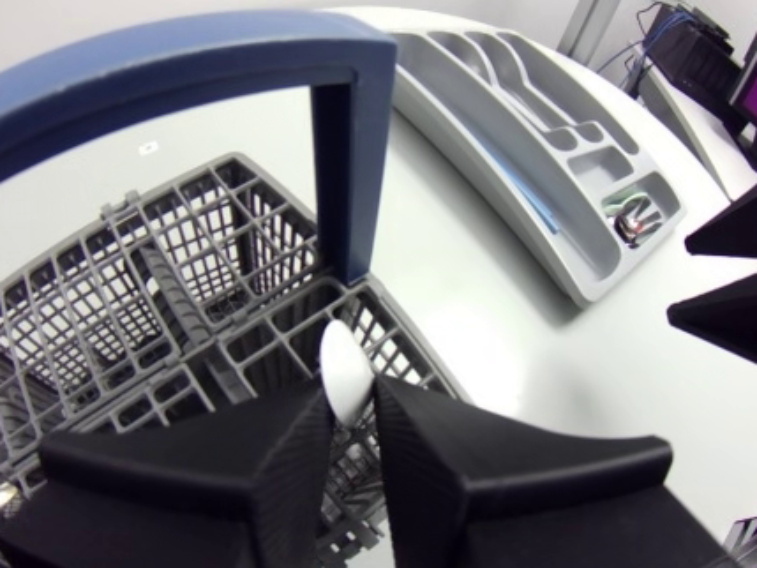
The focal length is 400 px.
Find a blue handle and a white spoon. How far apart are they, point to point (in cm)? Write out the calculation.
Blue handle: pixel (344, 136), depth: about 8.1 cm
White spoon: pixel (343, 367), depth: about 9.8 cm
Offset in the image plane: about 5.2 cm
Depth offset = 9.8 - 8.1 = 1.7 cm
Total distance = sqrt(offset in the image plane^2 + depth offset^2) = sqrt(5.2^2 + 1.7^2) = 5.5 cm
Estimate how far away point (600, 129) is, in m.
0.379
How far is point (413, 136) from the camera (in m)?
0.377
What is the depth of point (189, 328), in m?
0.119
